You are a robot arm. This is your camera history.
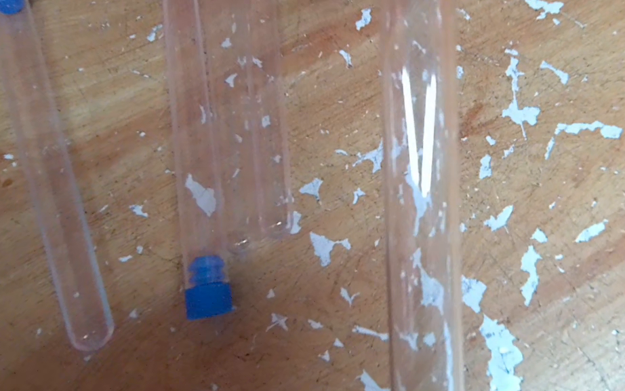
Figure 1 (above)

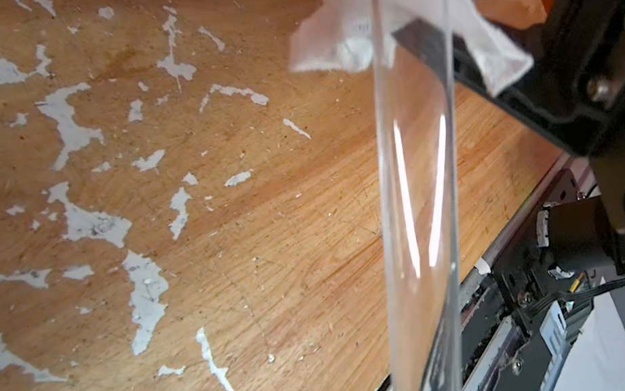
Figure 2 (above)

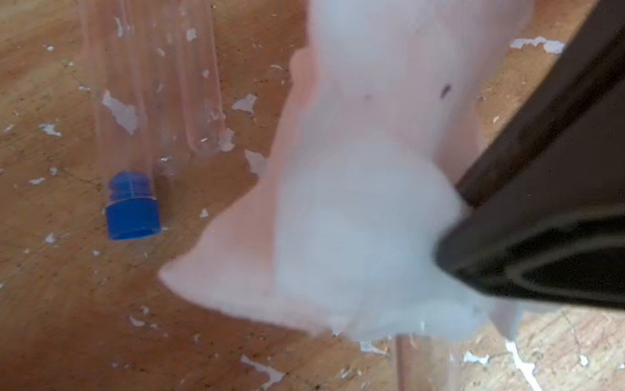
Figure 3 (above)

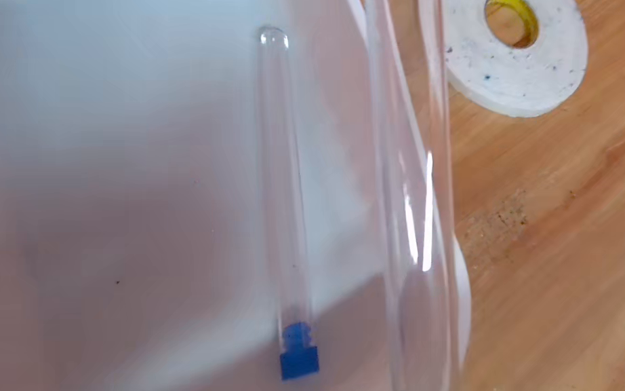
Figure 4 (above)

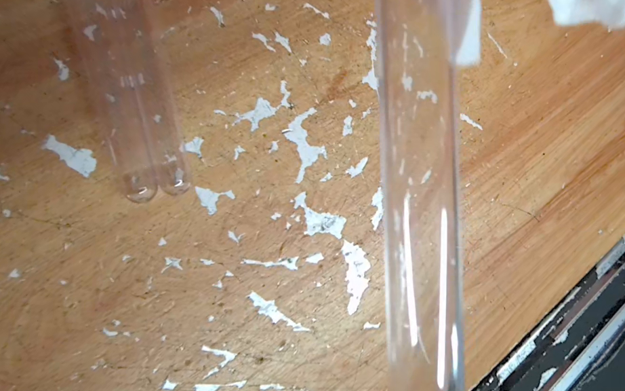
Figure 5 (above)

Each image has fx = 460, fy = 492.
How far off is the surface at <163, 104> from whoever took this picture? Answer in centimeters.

23 centimeters

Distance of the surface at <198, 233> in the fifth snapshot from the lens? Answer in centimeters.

24 centimeters

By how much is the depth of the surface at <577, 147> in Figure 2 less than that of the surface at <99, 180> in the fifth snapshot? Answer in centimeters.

10 centimeters

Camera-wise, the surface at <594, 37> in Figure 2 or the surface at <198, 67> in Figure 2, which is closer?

the surface at <594, 37> in Figure 2

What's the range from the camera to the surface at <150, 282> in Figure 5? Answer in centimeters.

24 centimeters

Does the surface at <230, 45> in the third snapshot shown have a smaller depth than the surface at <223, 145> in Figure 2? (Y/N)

Y

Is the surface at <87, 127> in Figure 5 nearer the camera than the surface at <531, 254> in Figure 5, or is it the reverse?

the surface at <87, 127> in Figure 5

